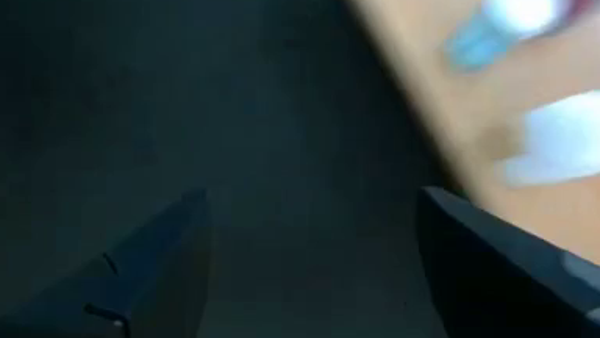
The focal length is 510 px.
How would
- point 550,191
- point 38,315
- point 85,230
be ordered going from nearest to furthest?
point 38,315
point 550,191
point 85,230

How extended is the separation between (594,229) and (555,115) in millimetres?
79

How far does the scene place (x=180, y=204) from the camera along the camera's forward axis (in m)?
0.097

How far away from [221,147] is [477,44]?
5.82 inches

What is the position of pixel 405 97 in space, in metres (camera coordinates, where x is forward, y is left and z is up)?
(0.304, -0.063, 0.043)

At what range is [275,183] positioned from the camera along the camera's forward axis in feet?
0.963

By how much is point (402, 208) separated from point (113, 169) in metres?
0.167

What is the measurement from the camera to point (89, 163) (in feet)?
0.946

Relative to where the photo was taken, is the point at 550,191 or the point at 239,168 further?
the point at 239,168

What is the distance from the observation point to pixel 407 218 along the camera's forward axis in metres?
0.296

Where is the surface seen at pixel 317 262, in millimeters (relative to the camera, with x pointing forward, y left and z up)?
(290, -10, -52)

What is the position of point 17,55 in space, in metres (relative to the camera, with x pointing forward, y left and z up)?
(0.293, 0.169, 0.068)

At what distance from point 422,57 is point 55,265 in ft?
0.750

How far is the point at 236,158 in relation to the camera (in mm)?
294

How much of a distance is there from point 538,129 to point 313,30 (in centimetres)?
14.5

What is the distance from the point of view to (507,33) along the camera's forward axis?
21.0 centimetres

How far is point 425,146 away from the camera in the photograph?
301 mm

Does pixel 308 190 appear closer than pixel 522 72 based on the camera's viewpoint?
No

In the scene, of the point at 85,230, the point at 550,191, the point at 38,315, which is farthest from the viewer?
the point at 85,230

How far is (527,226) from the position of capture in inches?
10.01

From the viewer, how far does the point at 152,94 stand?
0.968ft

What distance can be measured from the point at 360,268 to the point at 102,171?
156mm
